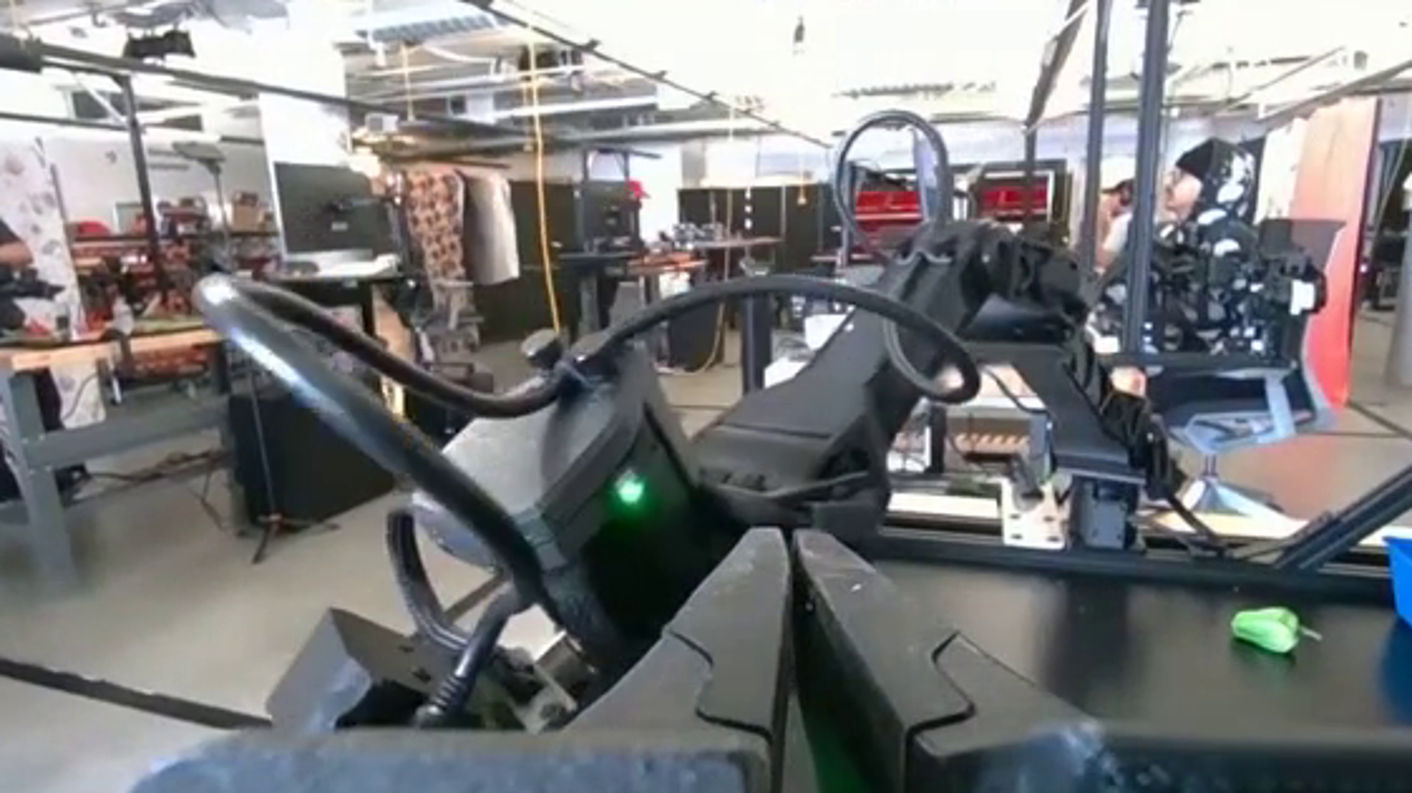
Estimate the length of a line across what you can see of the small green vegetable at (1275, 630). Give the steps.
Physical size ≈ 5.1 cm
Opposite edges: (1232, 630), (1310, 630)
Apparent size = 1310 − 1232 = 78 px
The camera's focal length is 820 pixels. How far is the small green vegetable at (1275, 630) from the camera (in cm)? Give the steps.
Depth = focal length × physical size / apparent size = 820 × 5.1 / 78 = 53.6 cm
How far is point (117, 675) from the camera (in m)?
2.25
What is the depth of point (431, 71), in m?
4.87
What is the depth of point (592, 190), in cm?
491.9
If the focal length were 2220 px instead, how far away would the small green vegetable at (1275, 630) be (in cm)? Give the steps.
Depth = focal length × physical size / apparent size = 2220 × 5.1 / 78 = 145.2 cm
